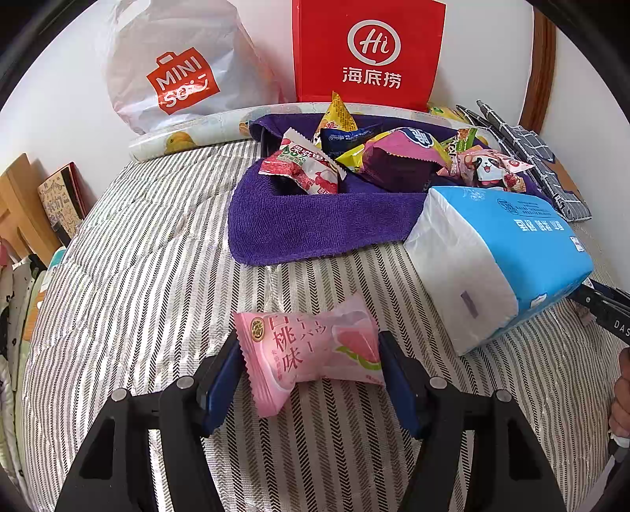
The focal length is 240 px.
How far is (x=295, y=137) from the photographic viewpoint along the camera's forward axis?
18.6cm

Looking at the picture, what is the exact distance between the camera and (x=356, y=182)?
0.210 meters

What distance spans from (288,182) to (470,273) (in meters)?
0.126

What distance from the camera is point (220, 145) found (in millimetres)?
291

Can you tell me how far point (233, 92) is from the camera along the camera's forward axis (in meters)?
0.252

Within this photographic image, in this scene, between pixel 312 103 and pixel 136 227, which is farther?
pixel 312 103

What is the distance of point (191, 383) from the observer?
0.234 feet

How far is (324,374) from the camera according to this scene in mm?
101

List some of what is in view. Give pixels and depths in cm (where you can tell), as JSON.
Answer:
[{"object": "blue tissue pack", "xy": [495, 252], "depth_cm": 8.7}, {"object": "pink peach-flavour snack packet", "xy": [311, 352], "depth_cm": 9.9}, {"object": "red paper bag", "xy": [369, 55]}, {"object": "purple towel-lined basket", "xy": [326, 224], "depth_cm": 14.4}, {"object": "white Miniso bag", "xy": [177, 75]}]

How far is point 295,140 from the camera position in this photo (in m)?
0.182

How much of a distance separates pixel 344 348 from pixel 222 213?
0.152 metres

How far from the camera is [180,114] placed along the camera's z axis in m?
0.254

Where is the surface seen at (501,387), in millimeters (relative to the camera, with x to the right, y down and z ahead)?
(114, 68, 99)

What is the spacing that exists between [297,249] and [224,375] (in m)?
0.091

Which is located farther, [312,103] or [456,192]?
[312,103]

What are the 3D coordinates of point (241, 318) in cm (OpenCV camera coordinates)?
(-3.1, 1.9, 10.1)

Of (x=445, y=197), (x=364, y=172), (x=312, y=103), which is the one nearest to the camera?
(x=445, y=197)

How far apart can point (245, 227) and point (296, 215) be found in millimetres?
33
